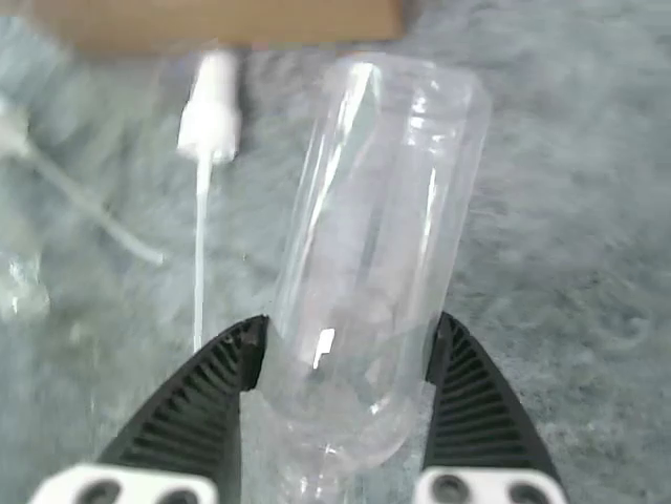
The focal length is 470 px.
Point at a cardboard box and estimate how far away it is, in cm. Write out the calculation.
Pixel: (103, 26)
Edges: (45, 27), (403, 27)
Apparent span = 403 − 45 = 358 px
Actual span ≈ 15.8 cm
Depth = focal length × actual span / apparent span = 470 × 15.8 / 358 = 20.7 cm
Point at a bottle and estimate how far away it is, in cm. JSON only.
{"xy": [390, 170], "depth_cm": 14.2}
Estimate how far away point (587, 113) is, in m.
0.18
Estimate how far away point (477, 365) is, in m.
0.11
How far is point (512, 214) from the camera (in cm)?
18.5
